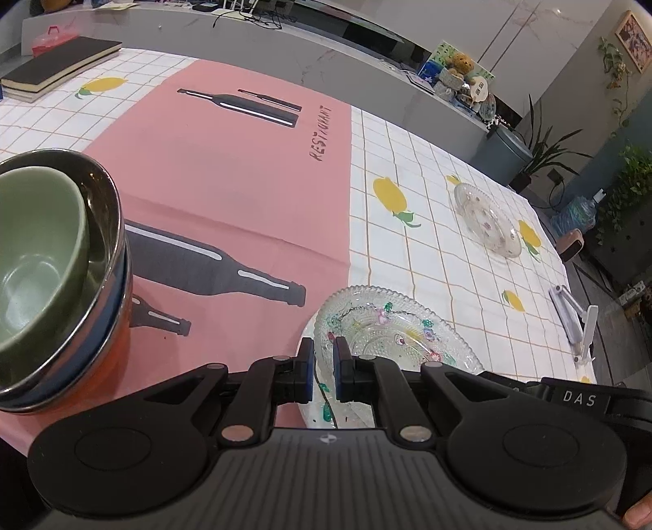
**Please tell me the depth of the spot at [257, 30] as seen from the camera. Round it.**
I'd say 1.09 metres.

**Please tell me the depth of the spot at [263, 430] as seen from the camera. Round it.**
I'd say 0.06 metres.

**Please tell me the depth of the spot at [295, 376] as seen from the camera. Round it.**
I'd say 0.10 metres.

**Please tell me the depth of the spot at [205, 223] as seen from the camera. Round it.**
I'd say 0.24 metres.

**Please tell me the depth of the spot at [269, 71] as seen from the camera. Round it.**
I'd say 1.28 metres.

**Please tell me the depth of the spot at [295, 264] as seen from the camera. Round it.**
I'd say 0.25 metres.

